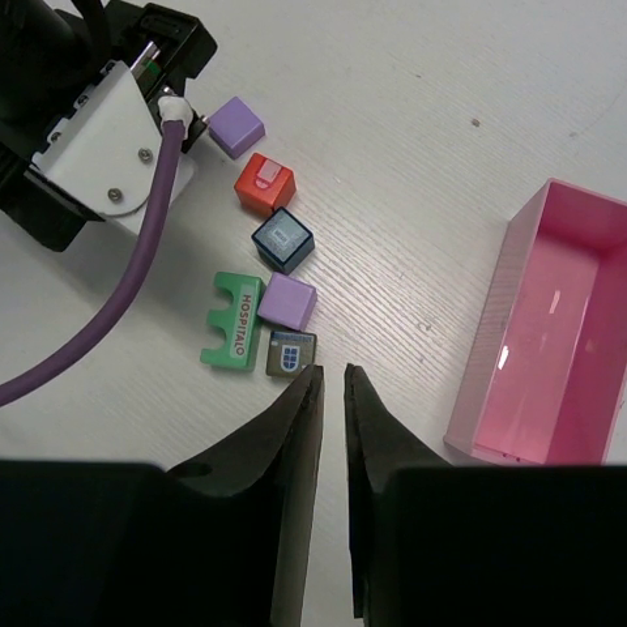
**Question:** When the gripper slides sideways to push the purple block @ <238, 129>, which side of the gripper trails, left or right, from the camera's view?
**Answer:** right

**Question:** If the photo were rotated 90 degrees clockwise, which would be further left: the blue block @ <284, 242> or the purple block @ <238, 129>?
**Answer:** the blue block

